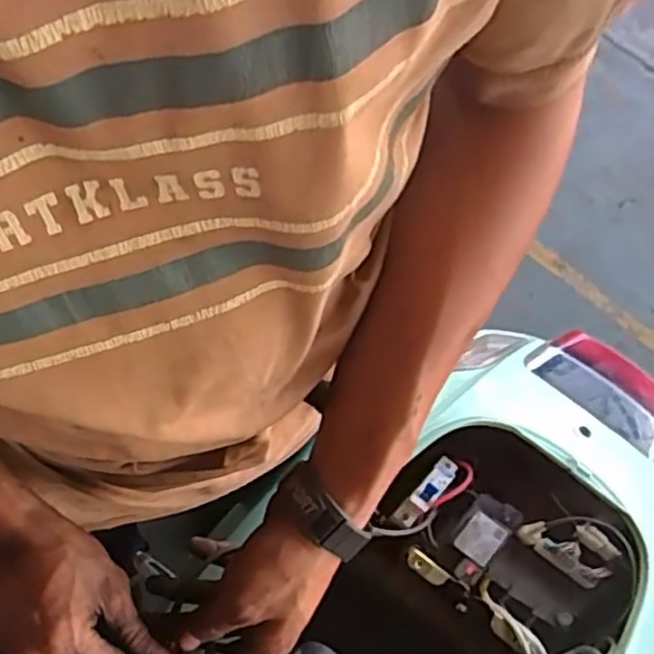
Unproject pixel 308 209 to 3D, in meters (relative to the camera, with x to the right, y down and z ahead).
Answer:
(-0.008, -0.037, 0.258)

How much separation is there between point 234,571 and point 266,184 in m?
0.239

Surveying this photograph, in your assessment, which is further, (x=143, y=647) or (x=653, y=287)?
(x=653, y=287)

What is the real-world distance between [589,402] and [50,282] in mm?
648

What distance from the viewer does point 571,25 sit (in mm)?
335

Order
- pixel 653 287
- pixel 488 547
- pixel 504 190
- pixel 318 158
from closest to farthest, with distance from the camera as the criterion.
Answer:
1. pixel 318 158
2. pixel 504 190
3. pixel 488 547
4. pixel 653 287

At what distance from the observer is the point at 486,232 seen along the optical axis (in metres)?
0.384

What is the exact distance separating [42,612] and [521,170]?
1.088 ft

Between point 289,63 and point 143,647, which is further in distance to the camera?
point 143,647

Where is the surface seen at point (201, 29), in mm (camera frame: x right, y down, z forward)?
(-33, -71, 194)

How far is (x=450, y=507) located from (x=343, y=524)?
32.1cm

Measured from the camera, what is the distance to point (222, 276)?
28.8 centimetres

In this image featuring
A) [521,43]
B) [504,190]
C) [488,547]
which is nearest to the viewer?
[521,43]

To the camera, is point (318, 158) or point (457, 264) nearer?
point (318, 158)

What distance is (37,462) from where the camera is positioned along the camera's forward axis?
446 mm

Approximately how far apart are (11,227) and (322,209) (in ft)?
0.342

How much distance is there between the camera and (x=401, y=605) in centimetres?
66.9

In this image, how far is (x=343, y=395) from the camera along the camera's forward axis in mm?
418

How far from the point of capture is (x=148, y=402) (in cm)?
31.6

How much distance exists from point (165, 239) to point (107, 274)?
0.026m

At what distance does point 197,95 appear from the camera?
0.688ft

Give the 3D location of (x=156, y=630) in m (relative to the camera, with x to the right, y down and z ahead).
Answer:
(-0.108, 0.189, 0.414)

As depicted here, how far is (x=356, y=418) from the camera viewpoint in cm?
40.4
